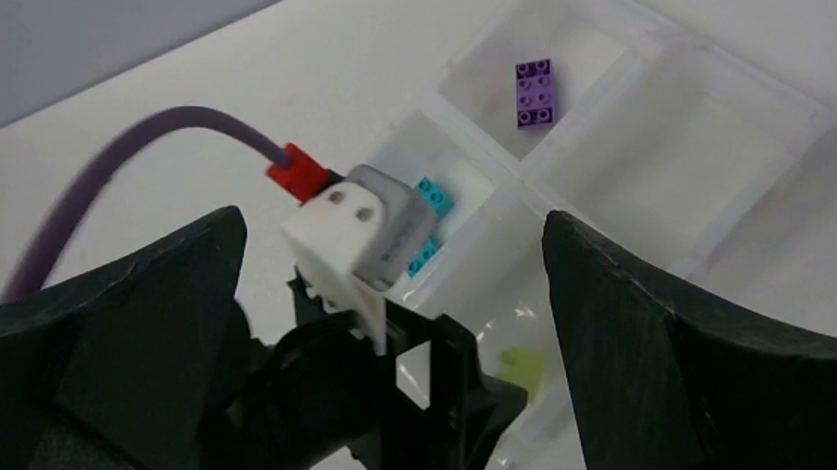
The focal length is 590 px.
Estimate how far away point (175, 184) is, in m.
0.664
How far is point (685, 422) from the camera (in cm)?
7.1
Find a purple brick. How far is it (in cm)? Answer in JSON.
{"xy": [535, 75], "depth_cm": 51.3}
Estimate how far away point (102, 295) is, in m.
0.088
